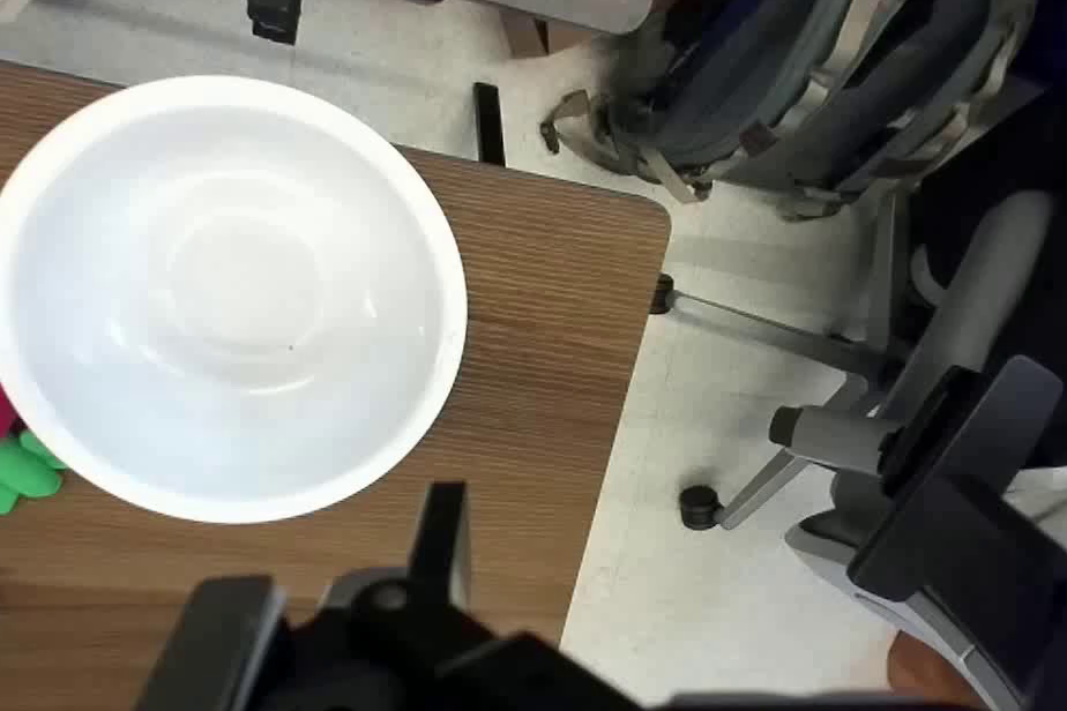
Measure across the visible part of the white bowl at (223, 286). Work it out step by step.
Actual span ≈ 20.1 cm
Edge pixels: (222, 77), (222, 522)
Span in the image = 522 - 77 = 445 px
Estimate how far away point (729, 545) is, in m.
1.408
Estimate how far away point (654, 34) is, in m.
1.065
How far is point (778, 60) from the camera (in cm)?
84.3
